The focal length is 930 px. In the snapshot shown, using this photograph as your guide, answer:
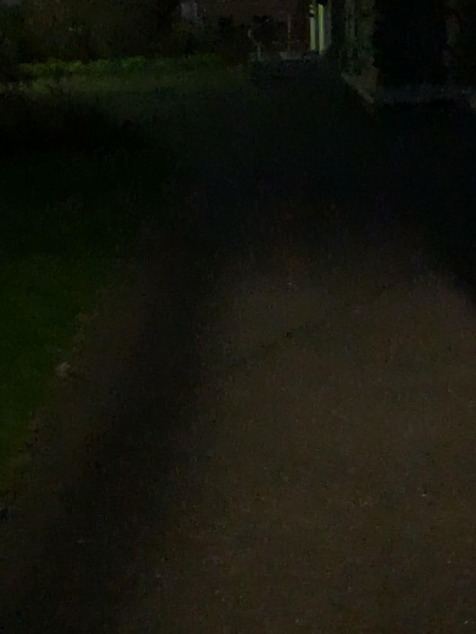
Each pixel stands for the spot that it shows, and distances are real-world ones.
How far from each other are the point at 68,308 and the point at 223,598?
8.33 ft

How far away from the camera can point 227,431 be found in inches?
128

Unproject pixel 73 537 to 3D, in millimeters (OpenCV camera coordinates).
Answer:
(-466, 624, 2647)

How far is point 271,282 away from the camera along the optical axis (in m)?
4.92

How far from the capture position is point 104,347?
13.4 feet

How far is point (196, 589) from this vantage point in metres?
2.38

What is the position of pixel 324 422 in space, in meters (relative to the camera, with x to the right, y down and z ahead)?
(0.30, 0.37, 3.27)

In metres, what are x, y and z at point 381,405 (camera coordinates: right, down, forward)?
(0.52, 0.32, 3.38)

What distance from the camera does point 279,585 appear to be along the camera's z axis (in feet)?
7.80

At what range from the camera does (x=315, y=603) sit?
2.30 meters

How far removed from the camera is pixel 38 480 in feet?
9.77

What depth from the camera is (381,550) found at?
2.50 meters

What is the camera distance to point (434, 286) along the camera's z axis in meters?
4.74
